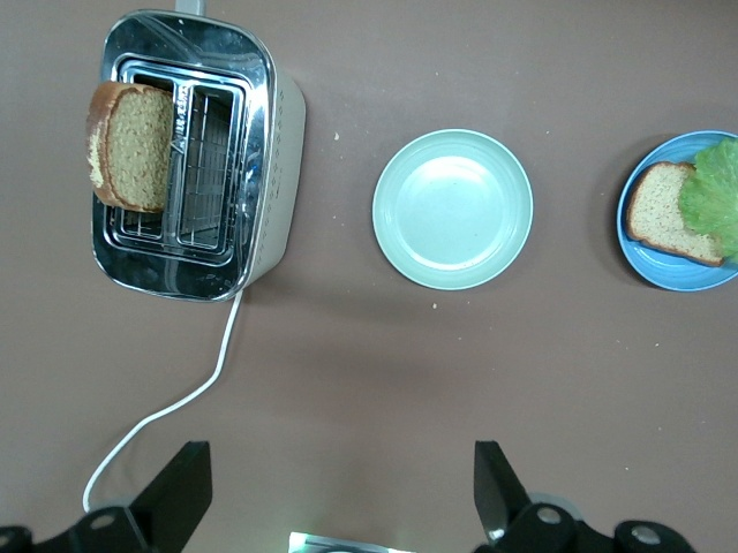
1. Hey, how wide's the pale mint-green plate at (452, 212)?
19.9 cm
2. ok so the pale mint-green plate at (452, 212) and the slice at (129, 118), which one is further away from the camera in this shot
the pale mint-green plate
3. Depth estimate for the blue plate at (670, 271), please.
57.9 cm
